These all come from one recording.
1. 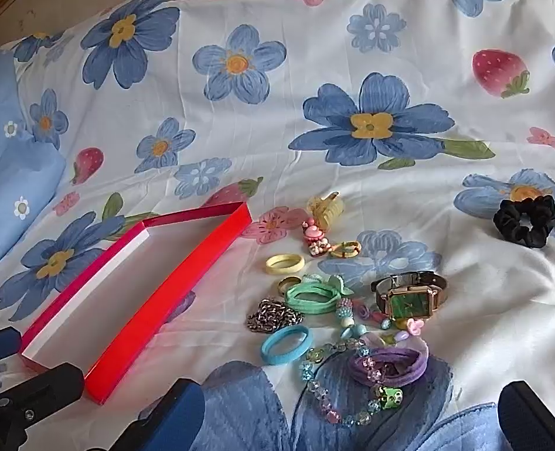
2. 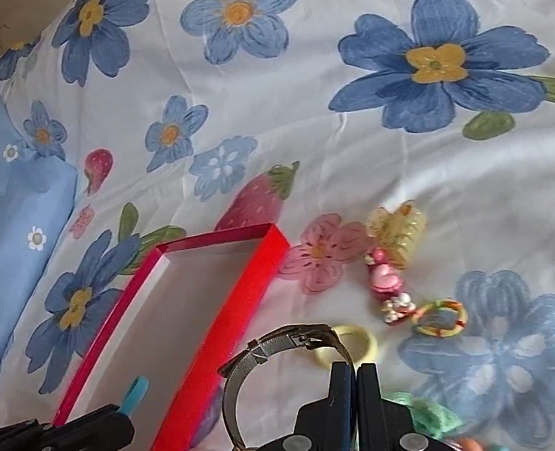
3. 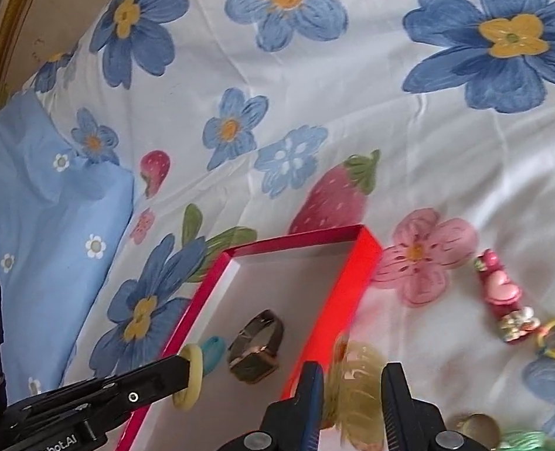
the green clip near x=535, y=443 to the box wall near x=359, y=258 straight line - 162 mm
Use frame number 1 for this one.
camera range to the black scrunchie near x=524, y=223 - 296 mm
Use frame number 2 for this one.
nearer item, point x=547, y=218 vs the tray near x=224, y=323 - Point x=547, y=218
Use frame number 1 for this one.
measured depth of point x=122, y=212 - 635 mm
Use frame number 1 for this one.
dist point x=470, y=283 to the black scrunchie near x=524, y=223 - 108 mm
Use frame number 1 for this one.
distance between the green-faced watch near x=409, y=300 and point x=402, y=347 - 45 mm
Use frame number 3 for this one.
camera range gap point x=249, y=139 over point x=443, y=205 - 297 mm
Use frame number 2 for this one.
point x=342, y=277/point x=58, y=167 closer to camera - Point x=342, y=277
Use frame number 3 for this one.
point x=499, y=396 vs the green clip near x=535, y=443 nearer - The green clip near x=535, y=443
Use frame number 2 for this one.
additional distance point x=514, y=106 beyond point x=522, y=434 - 177 mm
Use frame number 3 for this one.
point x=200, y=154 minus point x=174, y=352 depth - 262 mm
